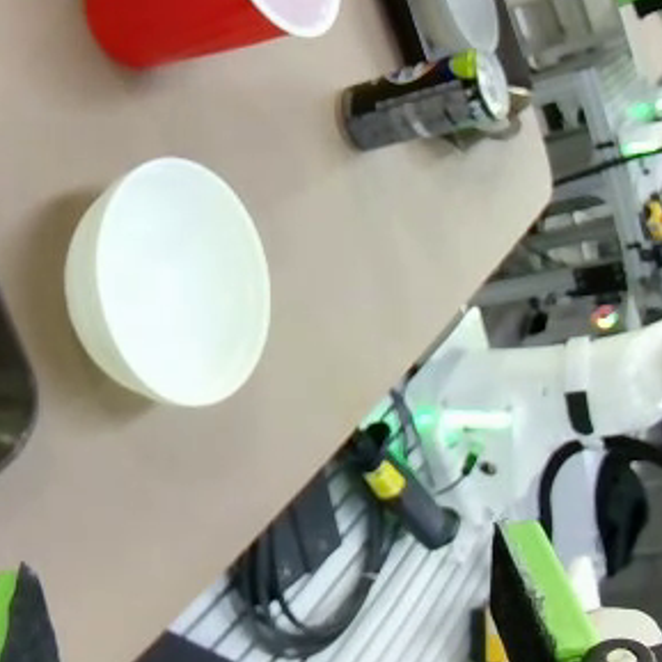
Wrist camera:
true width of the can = 50 millimeters
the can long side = 122 millimeters
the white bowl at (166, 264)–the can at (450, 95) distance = 259 millimeters
